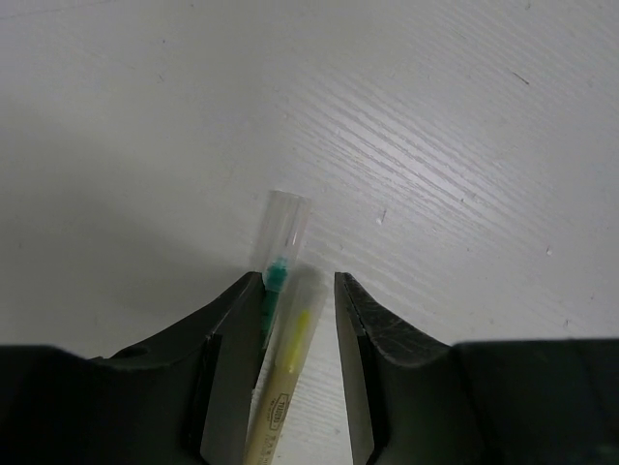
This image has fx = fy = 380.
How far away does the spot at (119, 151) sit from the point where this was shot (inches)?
approx. 5.7 inches

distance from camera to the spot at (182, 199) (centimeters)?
approx. 15.0 centimeters

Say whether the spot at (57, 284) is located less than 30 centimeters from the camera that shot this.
yes

